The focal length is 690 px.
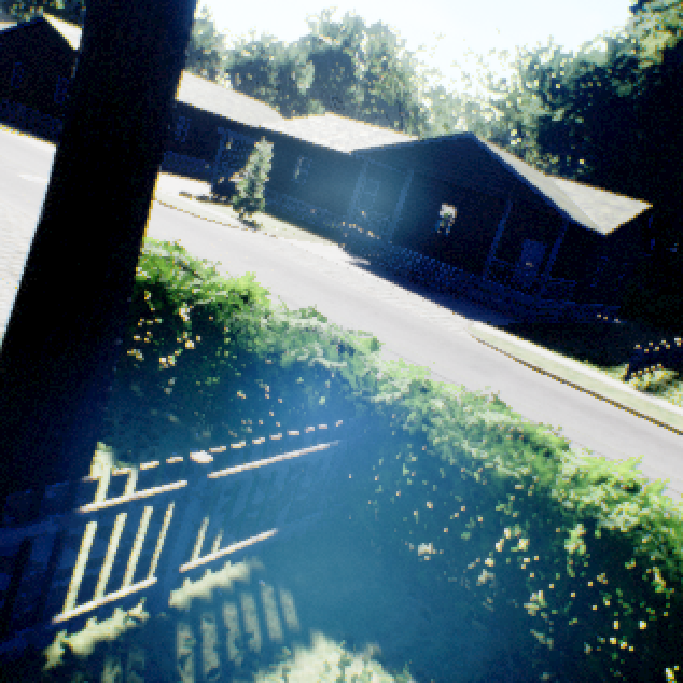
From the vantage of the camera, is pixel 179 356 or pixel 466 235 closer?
pixel 179 356

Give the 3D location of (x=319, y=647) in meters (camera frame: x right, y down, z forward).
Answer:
(-0.17, 2.39, 5.65)

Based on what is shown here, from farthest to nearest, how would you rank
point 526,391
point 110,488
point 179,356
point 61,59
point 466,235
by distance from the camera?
point 61,59 > point 466,235 > point 526,391 > point 179,356 > point 110,488

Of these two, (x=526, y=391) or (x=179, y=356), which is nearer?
(x=179, y=356)

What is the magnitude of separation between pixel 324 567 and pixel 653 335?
4034 centimetres

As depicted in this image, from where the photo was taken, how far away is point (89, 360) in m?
4.34

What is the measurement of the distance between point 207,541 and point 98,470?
6.37ft

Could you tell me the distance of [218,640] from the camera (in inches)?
207

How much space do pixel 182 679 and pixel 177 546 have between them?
2.86 feet

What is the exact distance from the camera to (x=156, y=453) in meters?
7.79

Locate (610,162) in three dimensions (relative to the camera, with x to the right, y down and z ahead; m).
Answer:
(19.61, -13.10, 49.05)

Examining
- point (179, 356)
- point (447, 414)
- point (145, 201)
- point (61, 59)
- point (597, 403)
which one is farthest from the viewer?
point (61, 59)

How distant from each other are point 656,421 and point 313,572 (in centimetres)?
1381

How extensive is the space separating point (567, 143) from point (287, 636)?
55.6 m

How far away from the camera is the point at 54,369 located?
4253mm

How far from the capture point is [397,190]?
3684cm

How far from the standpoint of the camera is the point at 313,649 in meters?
5.61

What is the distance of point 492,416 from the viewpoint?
6.84m

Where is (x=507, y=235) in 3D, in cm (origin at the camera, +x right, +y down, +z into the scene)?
(818, -527, 3353)

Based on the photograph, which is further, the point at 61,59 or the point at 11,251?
the point at 61,59

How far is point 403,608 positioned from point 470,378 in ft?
32.3

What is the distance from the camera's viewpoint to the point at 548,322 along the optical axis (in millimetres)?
30357

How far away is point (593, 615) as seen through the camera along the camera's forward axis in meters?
5.74
